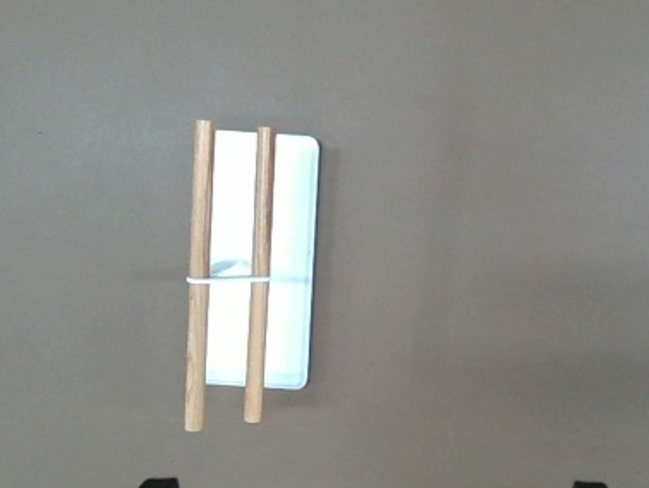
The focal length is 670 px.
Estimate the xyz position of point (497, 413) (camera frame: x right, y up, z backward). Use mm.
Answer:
(170, -168, -637)

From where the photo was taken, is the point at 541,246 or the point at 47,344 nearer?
the point at 541,246

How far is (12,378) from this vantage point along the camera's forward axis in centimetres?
68.6

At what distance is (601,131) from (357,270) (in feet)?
0.883

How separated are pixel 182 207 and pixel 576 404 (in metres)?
0.429

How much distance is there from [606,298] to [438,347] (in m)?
0.172

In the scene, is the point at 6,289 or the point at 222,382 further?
the point at 6,289

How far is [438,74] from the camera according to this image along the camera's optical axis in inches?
24.59

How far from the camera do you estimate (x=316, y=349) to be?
2.140 feet

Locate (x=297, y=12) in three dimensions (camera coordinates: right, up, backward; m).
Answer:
(-0.023, 0.214, -0.636)

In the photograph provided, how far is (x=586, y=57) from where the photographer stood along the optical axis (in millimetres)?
608

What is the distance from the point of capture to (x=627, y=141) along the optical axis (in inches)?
23.95

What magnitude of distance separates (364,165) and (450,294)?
0.148 meters

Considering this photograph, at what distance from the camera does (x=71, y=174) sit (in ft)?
2.192

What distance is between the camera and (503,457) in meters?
0.639

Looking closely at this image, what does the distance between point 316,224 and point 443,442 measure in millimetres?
249

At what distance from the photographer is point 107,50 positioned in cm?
65.7

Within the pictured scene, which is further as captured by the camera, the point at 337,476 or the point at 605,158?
the point at 337,476

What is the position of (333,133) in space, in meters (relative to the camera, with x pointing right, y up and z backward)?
(0.010, 0.104, -0.639)

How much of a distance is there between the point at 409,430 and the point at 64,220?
0.388 metres

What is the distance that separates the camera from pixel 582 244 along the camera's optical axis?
0.619 meters
